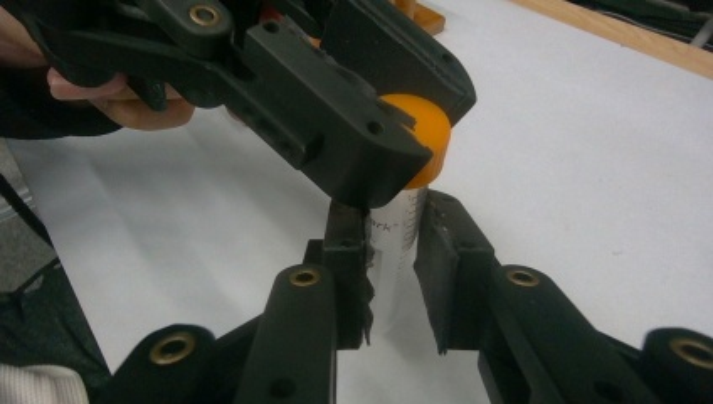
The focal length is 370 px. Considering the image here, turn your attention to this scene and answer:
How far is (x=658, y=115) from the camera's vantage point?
0.994ft

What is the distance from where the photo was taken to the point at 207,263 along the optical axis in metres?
0.223

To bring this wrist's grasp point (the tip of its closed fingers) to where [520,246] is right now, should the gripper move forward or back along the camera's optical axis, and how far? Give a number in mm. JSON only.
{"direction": "forward", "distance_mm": 116}

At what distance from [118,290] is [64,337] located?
0.300ft

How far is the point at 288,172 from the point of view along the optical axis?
0.879 ft

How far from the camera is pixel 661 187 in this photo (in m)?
0.256

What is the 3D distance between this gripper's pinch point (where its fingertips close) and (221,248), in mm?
152

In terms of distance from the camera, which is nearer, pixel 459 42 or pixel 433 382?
pixel 433 382

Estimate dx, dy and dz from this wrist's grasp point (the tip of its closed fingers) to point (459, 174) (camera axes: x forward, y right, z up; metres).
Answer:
(0.153, 0.067, 0.026)

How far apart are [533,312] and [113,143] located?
0.324 meters

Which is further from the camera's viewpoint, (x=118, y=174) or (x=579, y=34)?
(x=579, y=34)

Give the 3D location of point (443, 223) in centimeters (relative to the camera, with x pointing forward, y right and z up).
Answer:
(8.7, 2.1, -0.5)

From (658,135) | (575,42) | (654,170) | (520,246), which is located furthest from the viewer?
(575,42)

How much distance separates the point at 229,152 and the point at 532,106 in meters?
0.254

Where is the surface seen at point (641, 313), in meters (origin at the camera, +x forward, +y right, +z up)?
(0.201, 0.159, -0.062)

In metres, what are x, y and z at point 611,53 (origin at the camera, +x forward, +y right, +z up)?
(0.360, 0.254, 0.147)

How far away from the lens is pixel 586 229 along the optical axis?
23.5 cm

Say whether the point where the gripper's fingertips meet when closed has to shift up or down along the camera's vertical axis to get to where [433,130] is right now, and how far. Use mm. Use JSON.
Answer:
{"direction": "up", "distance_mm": 23}

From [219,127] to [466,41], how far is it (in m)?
0.261

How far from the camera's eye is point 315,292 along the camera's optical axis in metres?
0.067

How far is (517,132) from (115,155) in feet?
1.035

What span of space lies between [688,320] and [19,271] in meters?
1.295

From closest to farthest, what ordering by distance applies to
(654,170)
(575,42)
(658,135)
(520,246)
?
(520,246) < (654,170) < (658,135) < (575,42)

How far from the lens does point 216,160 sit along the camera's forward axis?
0.275 meters

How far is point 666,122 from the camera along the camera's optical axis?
29.8cm

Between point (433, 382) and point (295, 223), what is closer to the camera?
point (433, 382)

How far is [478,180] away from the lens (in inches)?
10.31
